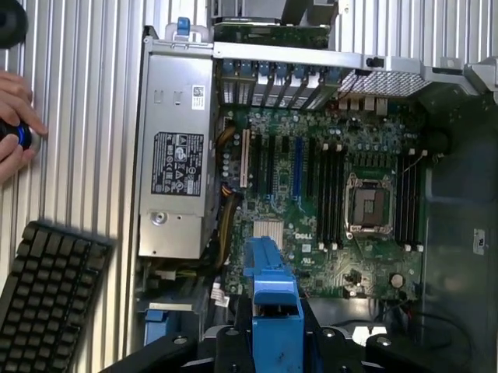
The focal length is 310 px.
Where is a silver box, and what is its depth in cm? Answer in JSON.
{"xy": [175, 155], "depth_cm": 31.6}
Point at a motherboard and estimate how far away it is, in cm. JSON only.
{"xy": [327, 201], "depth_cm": 47.3}
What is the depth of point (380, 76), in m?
0.351
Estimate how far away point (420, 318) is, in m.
0.473
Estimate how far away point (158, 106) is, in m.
0.315
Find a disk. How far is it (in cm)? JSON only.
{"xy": [275, 304], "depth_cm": 11.2}
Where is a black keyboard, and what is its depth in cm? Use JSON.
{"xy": [47, 304], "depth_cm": 43.6}
